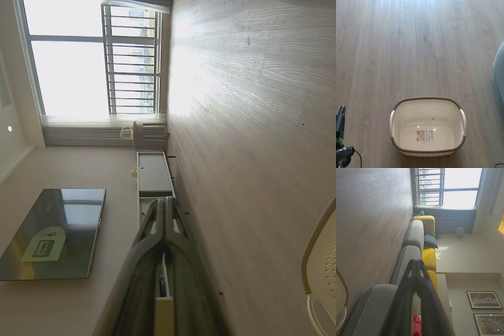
What's the z-distance of the low cabinet at x=152, y=175 from the camera, in metres? Leave out the unit.
Answer:
2.29
What's the z-distance of the wall television at x=52, y=233 from the camera, in metres? Leave out the unit.
Answer:
1.96
What's the z-distance of the spot at pixel x=97, y=105 from the camera, in metres? Leave out the unit.
Answer:
3.81
What's the z-distance of the spot at pixel x=251, y=137 from the camera, in metres? Leave out the unit.
Answer:
0.98
What's the z-distance of the spot at pixel x=35, y=115 from the camera, in metres? Leave out the unit.
Answer:
3.54
What's the z-distance of the spot at pixel x=49, y=130 from the camera, in metres? Leave out the unit.
Answer:
3.67
Identify the one closer to the camera: the spot at pixel x=176, y=62 or the spot at pixel x=272, y=224.
Answer:
spot at pixel x=272, y=224
